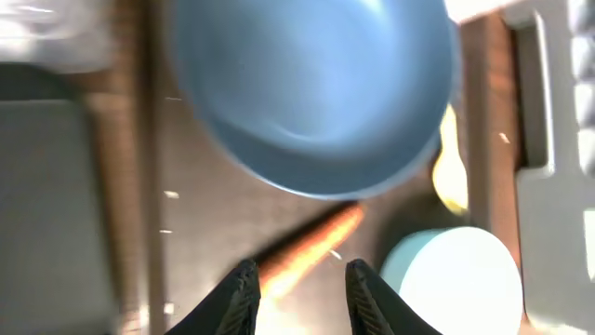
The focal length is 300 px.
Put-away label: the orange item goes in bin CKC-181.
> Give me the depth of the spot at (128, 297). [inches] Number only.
7.8
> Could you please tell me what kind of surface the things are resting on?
A dark brown surface
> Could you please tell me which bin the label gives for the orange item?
The label says that it goes in bin CKC-181.
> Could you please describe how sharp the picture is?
The picture is rather blurry, especially towards the left side.
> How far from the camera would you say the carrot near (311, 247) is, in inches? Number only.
8.6
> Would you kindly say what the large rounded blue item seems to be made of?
It seems to be made of smooth, hard plastic or a glazed material.
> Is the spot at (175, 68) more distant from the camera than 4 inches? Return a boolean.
True
